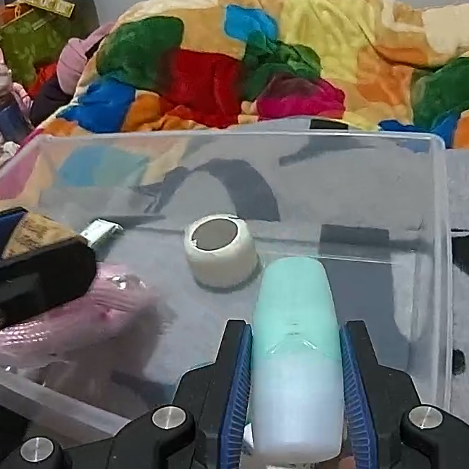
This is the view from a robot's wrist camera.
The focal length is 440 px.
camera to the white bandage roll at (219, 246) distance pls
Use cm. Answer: It's about 24.4 centimeters away.
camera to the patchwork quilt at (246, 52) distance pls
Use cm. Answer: It's about 67.1 centimeters away.
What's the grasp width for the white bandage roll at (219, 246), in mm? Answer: Somewhere near 37 millimeters.
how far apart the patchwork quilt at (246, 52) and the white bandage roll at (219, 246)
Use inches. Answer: Around 20.6 inches, point to point.
